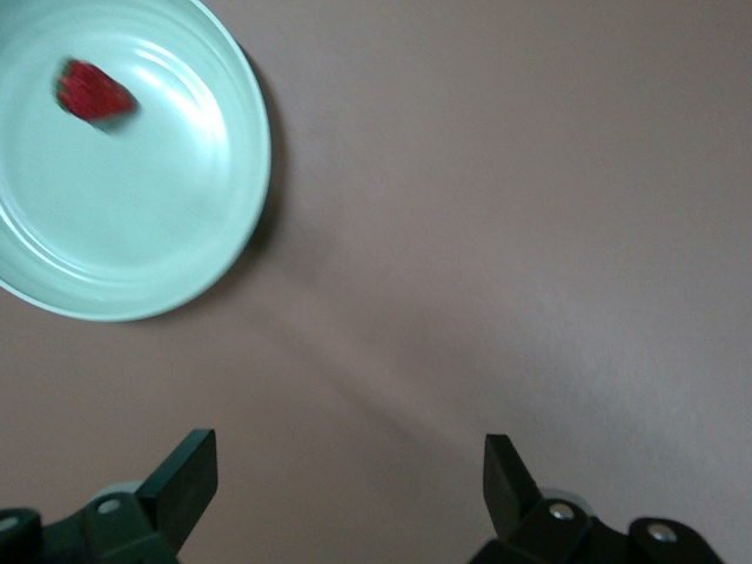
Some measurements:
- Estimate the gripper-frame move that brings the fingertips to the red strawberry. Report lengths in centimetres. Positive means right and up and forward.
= (-14.8, 15.9, 9.4)
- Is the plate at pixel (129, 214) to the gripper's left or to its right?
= left
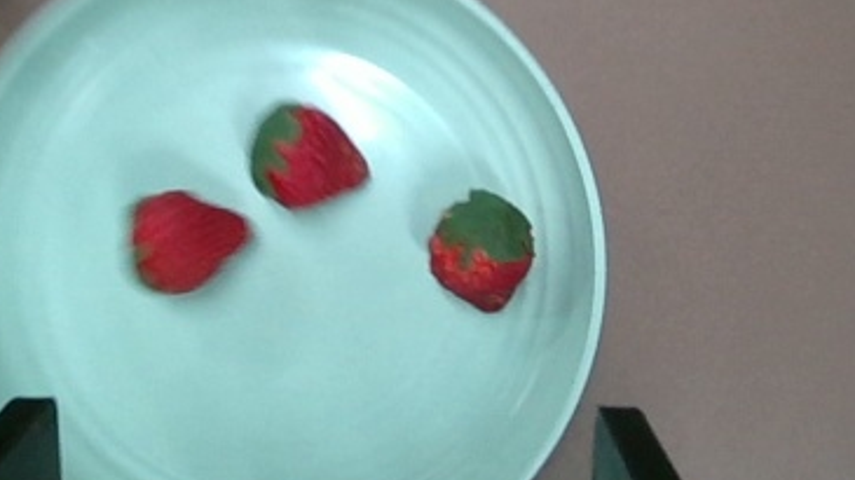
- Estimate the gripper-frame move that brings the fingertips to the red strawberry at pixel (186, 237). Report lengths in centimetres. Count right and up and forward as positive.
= (-4.8, 1.7, 10.4)
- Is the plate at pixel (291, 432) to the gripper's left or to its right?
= left
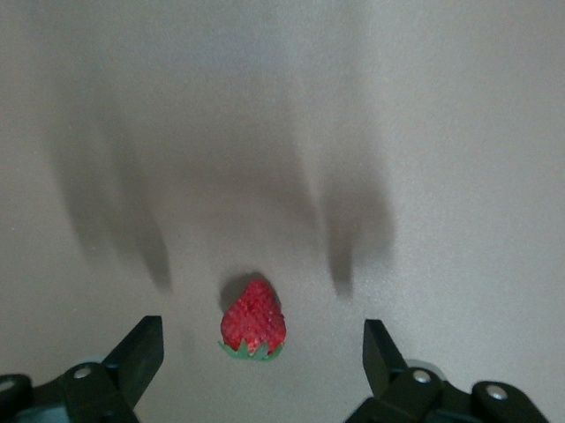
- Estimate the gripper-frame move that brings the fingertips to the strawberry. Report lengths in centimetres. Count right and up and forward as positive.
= (-0.4, 1.2, -1.0)
